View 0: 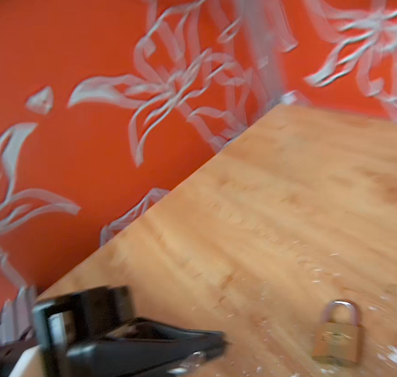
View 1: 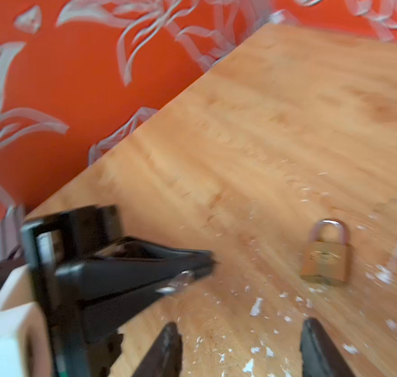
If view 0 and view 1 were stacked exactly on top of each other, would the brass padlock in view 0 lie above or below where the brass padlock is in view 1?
below
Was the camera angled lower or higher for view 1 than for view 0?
lower
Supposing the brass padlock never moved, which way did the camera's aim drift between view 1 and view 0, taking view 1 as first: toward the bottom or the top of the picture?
the top
